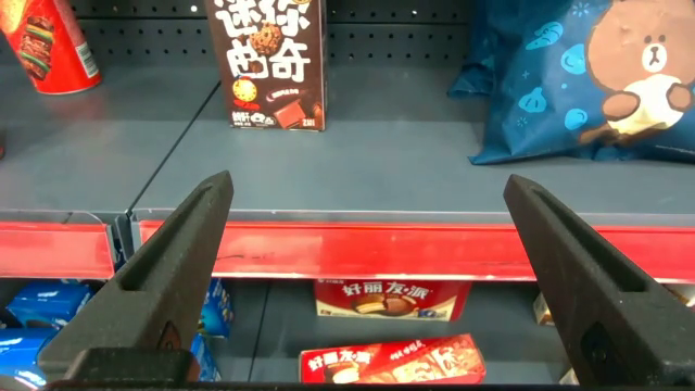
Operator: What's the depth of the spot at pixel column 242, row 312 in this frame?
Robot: Estimated at 650 mm.
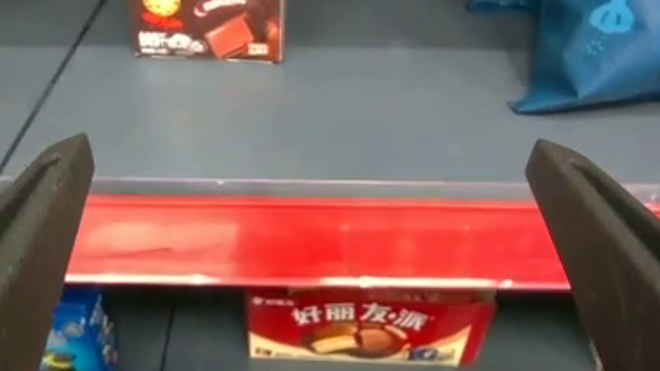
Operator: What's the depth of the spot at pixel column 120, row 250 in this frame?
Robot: Estimated at 249 mm.
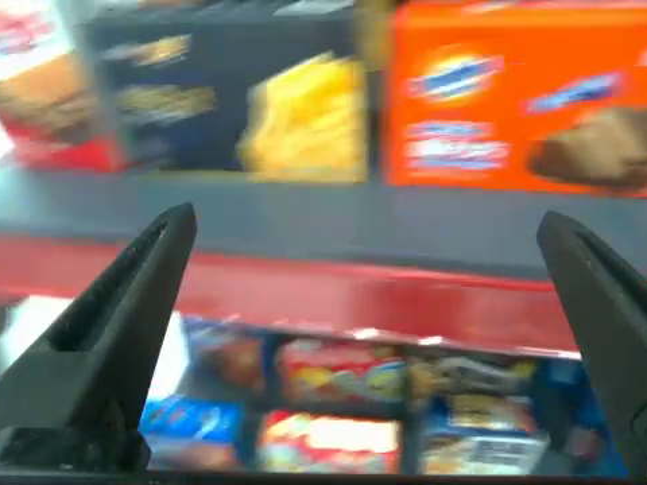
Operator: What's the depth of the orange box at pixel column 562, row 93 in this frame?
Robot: Estimated at 231 mm.
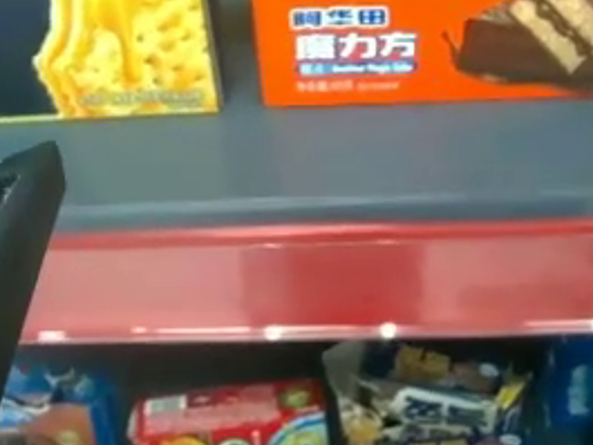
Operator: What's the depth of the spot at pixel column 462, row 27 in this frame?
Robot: Estimated at 288 mm.
